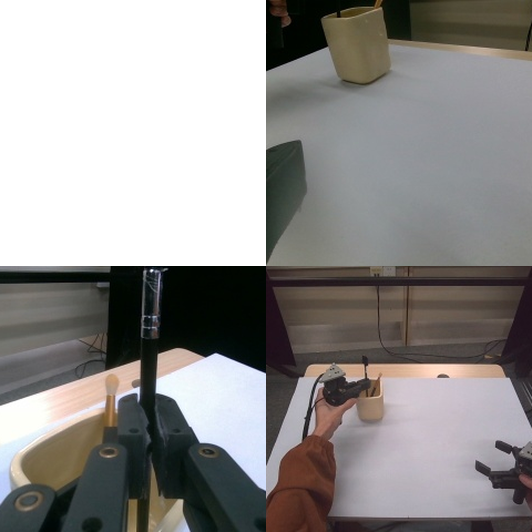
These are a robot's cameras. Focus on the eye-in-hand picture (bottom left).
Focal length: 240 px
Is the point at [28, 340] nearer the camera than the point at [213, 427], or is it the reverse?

Should be the point at [213, 427].

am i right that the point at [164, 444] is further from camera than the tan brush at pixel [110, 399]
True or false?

False

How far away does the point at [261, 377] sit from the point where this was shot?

Approximately 52.0 centimeters.

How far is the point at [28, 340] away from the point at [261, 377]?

I'd say 126.4 centimeters.

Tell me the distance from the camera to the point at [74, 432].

Roughly 14.9 centimeters.

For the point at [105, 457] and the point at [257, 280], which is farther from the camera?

The farther one is the point at [257, 280].

